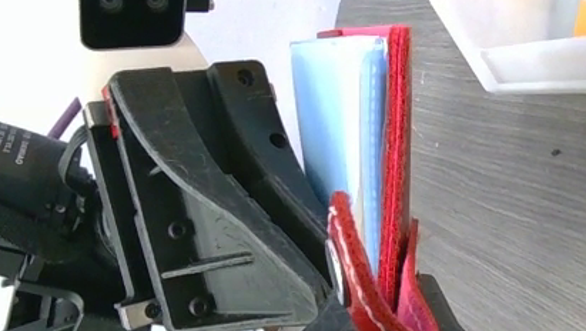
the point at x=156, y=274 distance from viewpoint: 23.2 cm
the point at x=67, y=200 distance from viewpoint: 30.6 cm
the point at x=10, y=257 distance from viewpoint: 31.4 cm
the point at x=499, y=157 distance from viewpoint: 37.1 cm
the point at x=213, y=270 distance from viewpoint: 22.7 cm
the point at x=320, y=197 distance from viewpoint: 21.4 cm
